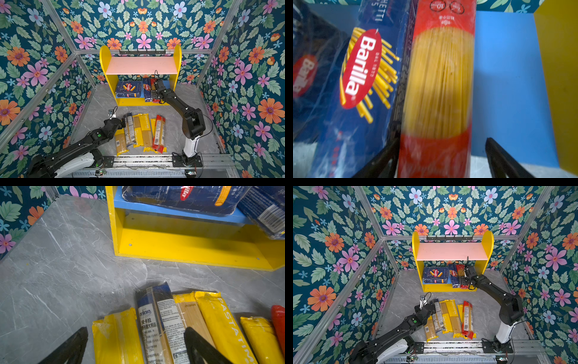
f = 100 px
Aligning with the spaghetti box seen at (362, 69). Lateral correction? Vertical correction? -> 7.7 cm to the left, then 5.7 cm up
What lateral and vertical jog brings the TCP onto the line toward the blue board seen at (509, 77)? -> 8.6 cm to the right, then 4.0 cm up
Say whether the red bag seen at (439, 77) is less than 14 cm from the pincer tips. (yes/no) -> Yes
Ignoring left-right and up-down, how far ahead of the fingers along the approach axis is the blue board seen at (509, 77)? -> Roughly 5.4 cm
